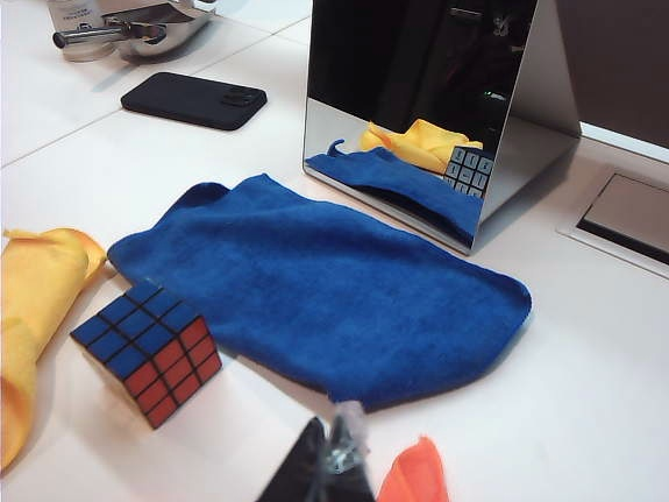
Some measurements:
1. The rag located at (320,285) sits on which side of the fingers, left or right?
left
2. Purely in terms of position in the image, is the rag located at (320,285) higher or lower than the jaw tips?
higher
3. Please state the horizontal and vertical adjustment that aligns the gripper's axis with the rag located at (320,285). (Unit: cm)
left by 4.2 centimeters, then down by 17.6 centimeters
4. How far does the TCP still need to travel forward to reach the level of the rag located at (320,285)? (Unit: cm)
approx. 26.1 centimeters
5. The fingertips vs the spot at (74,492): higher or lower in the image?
higher
